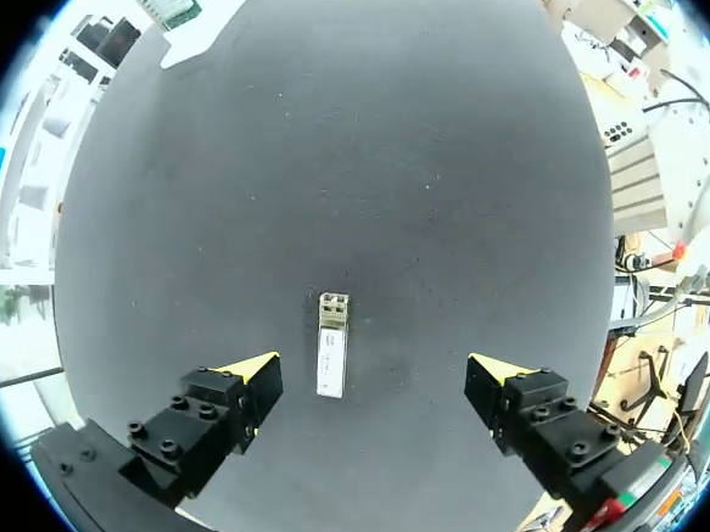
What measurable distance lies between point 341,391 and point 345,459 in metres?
0.051

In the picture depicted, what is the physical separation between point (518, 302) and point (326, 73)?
0.188 metres

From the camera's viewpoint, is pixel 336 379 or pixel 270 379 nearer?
pixel 270 379

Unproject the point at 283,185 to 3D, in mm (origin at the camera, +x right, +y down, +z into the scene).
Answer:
(-41, -45, 136)

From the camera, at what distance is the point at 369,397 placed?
0.406 ft

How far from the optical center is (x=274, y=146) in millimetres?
139

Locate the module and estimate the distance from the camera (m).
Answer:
(330, 342), 0.122 m

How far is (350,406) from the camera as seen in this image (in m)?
0.125

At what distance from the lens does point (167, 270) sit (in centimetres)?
14.3

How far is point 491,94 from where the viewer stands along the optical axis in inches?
4.96

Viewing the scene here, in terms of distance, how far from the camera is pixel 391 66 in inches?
5.28

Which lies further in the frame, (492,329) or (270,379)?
(492,329)

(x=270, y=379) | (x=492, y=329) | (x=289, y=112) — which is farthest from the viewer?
(x=289, y=112)

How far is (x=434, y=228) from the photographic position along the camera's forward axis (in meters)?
0.126

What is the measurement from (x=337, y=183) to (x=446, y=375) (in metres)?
0.118

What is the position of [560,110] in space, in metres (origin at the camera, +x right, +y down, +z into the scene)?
(0.154, -0.120, 0.119)

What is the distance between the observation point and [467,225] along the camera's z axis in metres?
0.124

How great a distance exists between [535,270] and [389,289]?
85 millimetres
